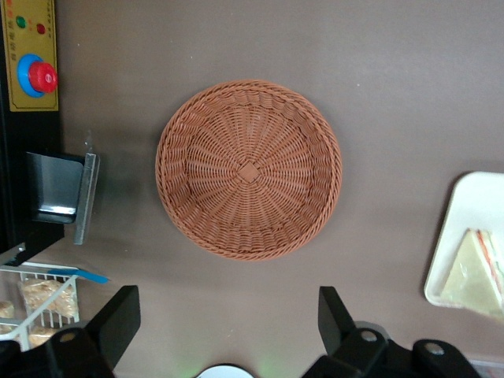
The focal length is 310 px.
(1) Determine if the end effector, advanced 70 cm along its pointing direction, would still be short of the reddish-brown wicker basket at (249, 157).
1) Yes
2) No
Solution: 2)
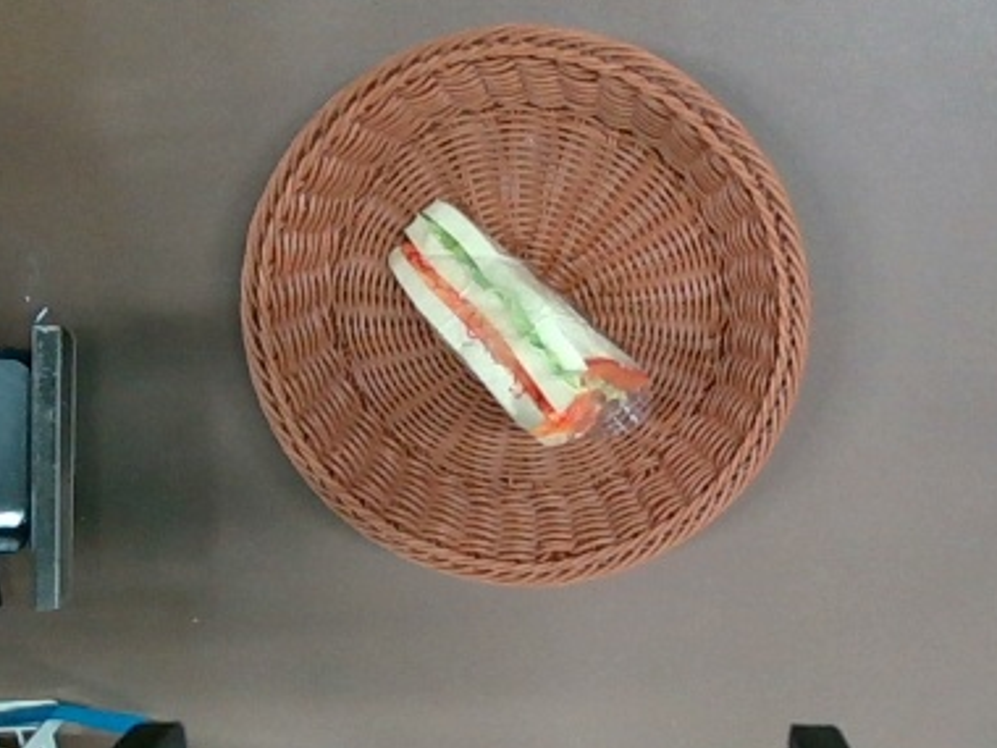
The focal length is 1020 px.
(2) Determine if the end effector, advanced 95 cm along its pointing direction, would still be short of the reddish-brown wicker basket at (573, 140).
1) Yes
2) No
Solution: 2)
